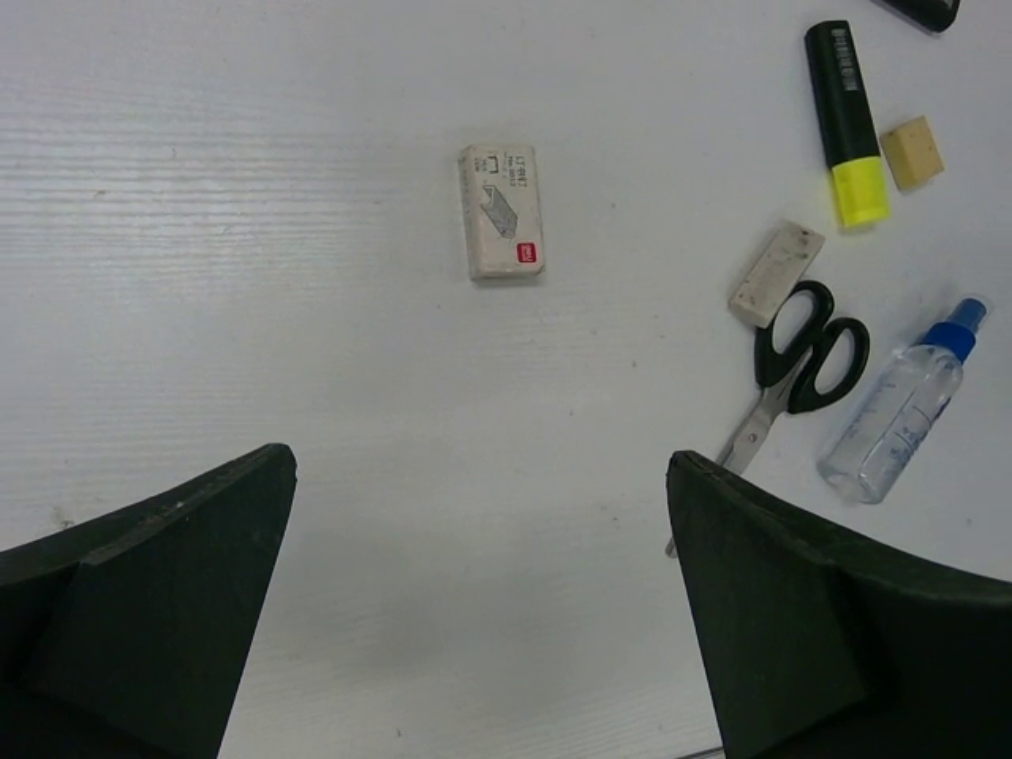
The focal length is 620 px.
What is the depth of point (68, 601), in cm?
7.3
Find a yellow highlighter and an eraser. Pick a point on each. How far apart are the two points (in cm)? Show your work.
Yellow highlighter: pixel (848, 135), depth ≈ 31.2 cm
Eraser: pixel (497, 173), depth ≈ 25.7 cm
Gap in the image plane ≈ 18.3 cm
Depth gap = 31.2 − 25.7 = 5.5 cm
Total distance = √(gap in the image plane² + depth gap²) = √(18.3² + 5.5²) = 19.1 cm
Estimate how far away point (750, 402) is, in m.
0.310
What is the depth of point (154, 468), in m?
0.234
